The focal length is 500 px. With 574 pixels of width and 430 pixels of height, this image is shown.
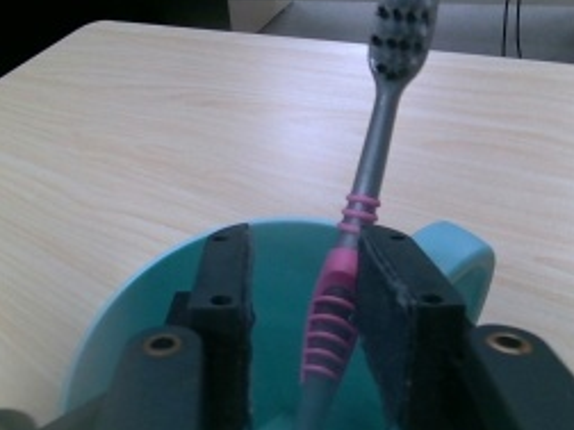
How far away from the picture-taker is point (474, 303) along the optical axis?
136mm

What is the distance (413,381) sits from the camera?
74 mm

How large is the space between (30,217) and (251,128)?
0.16m

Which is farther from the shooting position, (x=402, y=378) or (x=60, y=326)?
(x=60, y=326)

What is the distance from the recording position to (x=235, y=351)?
0.07 metres

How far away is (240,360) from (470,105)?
29.6cm

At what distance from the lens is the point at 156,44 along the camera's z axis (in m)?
0.49

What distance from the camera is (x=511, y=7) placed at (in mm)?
1322

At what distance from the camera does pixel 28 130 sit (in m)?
0.41

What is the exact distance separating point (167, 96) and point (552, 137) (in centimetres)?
28.0

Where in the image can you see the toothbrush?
(372,155)

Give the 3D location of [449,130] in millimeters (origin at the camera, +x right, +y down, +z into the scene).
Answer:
(99, -51, 311)

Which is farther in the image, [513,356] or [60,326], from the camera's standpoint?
[60,326]

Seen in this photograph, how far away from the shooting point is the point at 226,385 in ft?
0.24

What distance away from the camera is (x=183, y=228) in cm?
28.8

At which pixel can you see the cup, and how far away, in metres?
(124, 306), 0.123 metres

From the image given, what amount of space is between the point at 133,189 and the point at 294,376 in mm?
199

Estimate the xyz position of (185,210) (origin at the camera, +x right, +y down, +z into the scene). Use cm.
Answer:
(-6.2, -0.3, 29.9)

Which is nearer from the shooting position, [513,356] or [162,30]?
[513,356]
